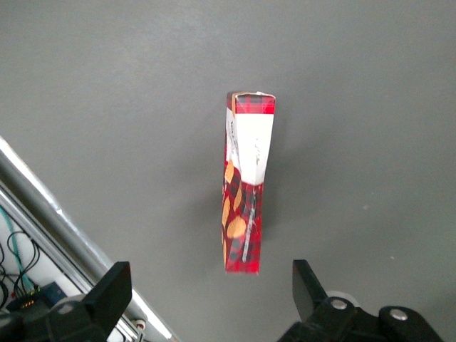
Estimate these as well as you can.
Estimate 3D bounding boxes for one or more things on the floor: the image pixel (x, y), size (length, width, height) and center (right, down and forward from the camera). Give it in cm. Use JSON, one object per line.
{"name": "red plaid cookie box", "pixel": [249, 115], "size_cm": [21.1, 4.8, 10.4], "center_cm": [1.8, 0.9, 35.9]}

